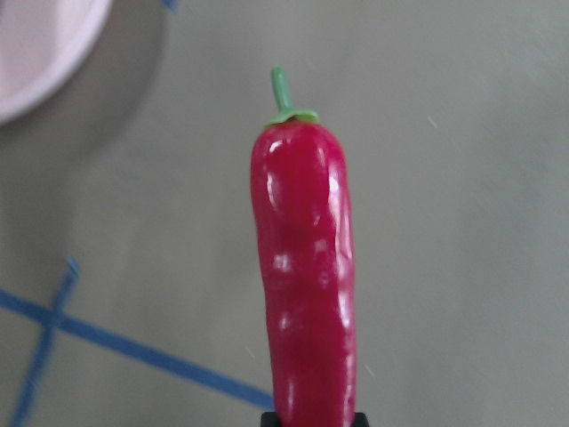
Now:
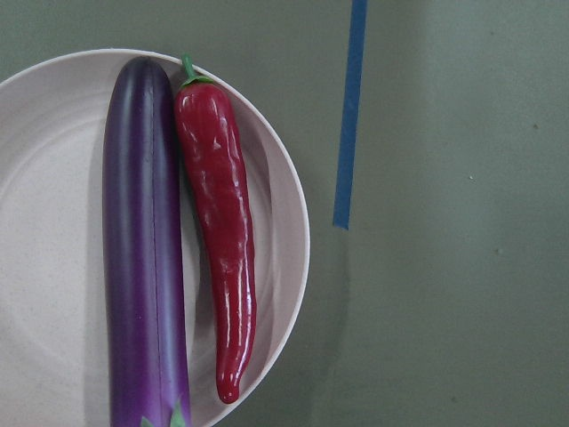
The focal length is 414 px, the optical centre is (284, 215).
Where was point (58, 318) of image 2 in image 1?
out of view
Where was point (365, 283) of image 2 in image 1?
[171, 53]
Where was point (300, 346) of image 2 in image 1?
[94, 94]
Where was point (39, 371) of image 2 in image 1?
out of view
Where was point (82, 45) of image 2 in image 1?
out of view
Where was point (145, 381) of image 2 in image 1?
out of view
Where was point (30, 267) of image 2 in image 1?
out of view
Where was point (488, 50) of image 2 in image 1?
out of view
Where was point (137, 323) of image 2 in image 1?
out of view
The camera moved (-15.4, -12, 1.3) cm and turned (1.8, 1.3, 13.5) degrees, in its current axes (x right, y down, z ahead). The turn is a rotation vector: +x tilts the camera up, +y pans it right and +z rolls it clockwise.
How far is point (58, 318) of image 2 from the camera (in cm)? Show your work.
In image 1: out of view, so can't triangulate
Estimated depth ≈ 25.1 cm
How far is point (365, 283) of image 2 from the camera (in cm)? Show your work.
In image 1: (171, 53)
Lens distortion: small
Without the rotation = (171, 53) rotated by (-1.8, -1.3, -13.5) degrees = (129, 98)
Parallax in x = 129 − 365 = -236 px
Pixels from centre = 129 − 284 = -155 px
Depth = (focal length × move right − pixels from centre × move ahead) ÷ parallax = (414 × (-15.4) − (-155) × 1.3) ÷ (-236) = (-6375.6 − (-201.5)) ÷ (-236) = -6174.1 ÷ (-236) = 26.2 cm
